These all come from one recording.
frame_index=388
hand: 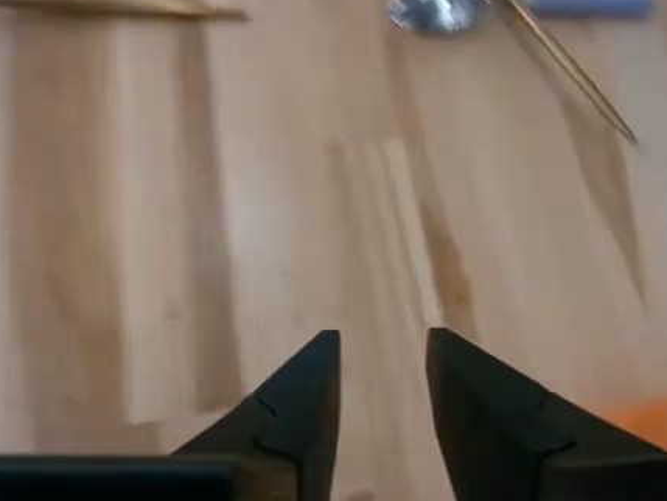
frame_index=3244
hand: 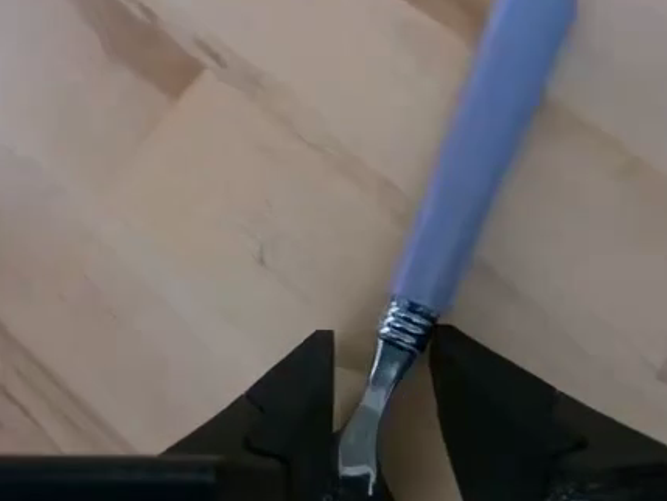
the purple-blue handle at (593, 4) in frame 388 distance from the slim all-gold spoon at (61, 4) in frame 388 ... 273 mm
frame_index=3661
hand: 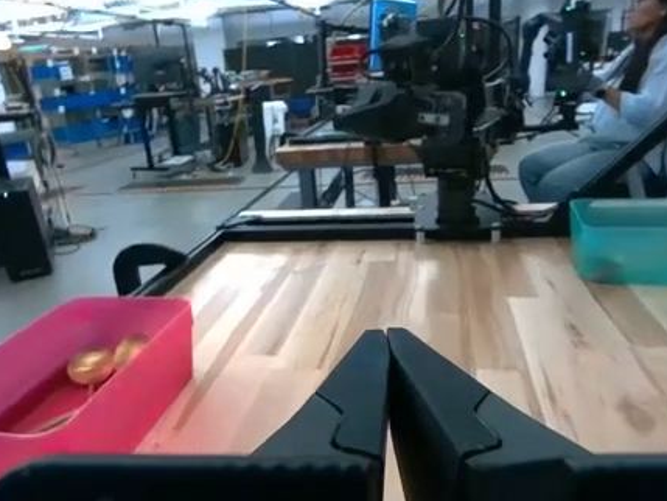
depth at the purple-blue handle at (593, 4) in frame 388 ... 280 mm
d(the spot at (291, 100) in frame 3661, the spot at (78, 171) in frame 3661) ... 2543 mm
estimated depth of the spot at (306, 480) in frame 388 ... 59 mm
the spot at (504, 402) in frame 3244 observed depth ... 71 mm
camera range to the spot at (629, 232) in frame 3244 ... 91 mm
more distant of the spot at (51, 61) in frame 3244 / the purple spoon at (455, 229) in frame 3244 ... the spot at (51, 61) in frame 3244
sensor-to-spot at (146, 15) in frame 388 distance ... 235 mm
